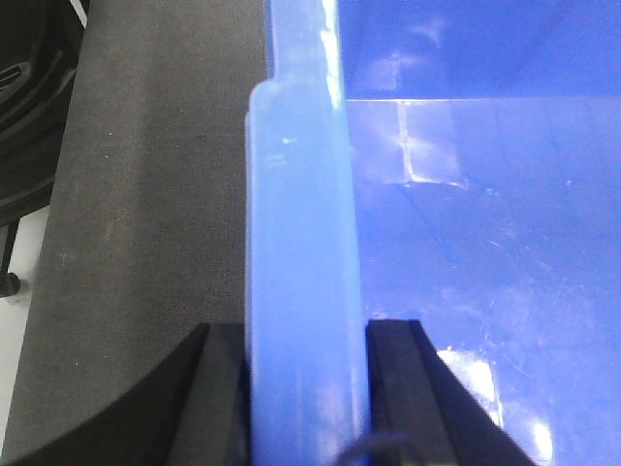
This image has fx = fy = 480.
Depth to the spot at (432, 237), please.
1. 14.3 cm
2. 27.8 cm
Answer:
2
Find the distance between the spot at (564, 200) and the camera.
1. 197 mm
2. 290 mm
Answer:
2
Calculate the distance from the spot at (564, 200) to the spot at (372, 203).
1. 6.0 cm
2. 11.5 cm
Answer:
2
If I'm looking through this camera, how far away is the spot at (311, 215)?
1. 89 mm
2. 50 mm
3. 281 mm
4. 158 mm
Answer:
1
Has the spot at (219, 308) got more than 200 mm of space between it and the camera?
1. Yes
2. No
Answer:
1
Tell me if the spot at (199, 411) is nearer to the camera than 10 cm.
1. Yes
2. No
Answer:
1
